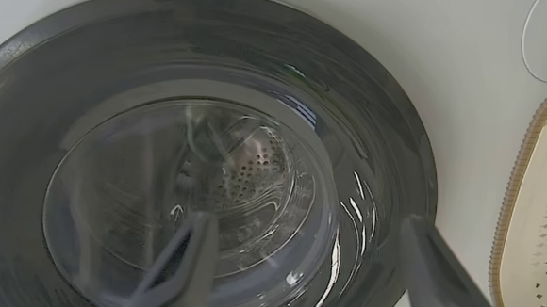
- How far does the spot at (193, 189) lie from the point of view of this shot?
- roughly 50 cm
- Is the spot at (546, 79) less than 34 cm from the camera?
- nope
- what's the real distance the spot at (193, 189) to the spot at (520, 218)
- roughly 34 cm
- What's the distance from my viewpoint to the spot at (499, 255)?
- roughly 49 cm
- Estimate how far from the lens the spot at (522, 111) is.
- roughly 46 cm
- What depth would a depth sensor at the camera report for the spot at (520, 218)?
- roughly 47 cm
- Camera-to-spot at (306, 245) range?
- roughly 51 cm
